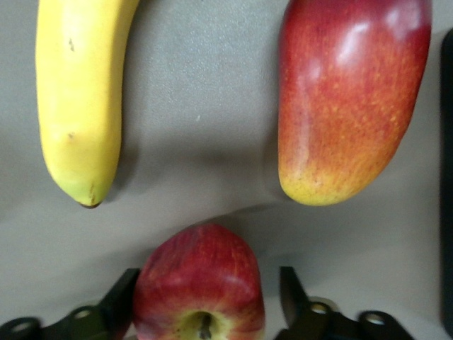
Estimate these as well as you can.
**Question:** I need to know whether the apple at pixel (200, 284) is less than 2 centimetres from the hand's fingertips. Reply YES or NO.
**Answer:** NO

